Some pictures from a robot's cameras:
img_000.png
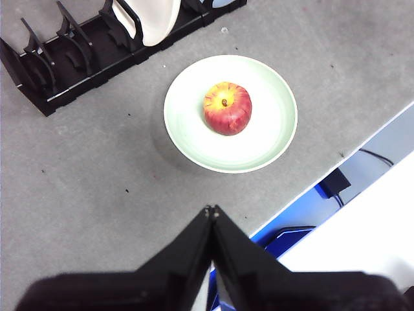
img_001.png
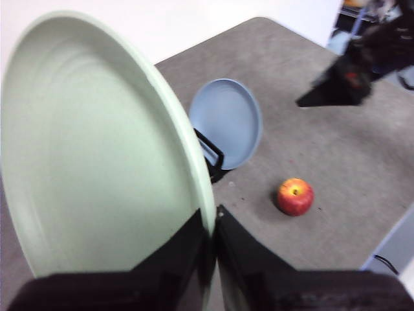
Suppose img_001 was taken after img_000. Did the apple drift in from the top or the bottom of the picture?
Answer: the top
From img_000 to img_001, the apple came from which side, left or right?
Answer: left
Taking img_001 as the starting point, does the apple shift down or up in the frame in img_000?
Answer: up
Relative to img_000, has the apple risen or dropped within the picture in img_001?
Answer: dropped
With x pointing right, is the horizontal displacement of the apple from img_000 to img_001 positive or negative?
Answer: positive
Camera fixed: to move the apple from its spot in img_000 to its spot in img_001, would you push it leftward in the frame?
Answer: no
